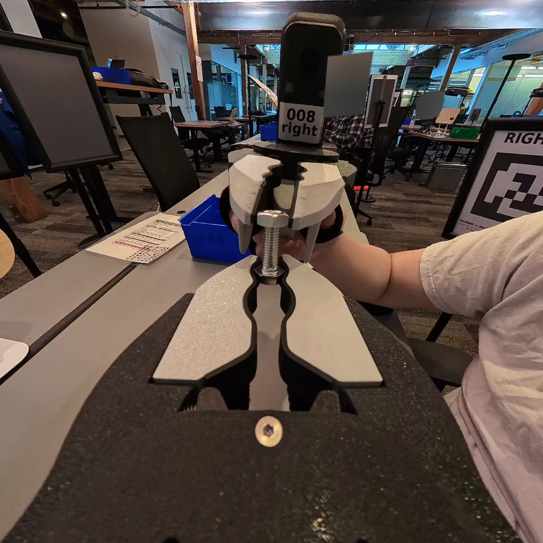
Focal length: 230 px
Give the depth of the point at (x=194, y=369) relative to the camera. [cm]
6.5 centimeters
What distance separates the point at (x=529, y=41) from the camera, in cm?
446.7 centimeters
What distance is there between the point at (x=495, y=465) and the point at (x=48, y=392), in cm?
53.5 centimeters
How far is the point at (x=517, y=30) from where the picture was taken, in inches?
174.2 inches
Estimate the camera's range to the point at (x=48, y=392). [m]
0.300 meters
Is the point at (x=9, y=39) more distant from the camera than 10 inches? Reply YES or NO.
YES
